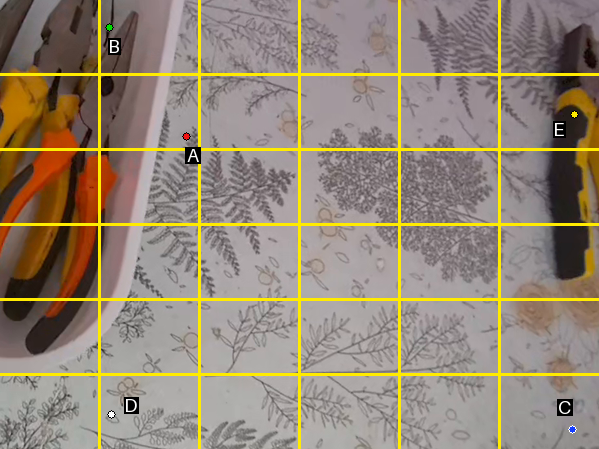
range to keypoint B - 281 mm
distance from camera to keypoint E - 436 mm
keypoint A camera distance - 301 mm
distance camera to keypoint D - 239 mm
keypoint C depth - 370 mm
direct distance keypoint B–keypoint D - 186 mm
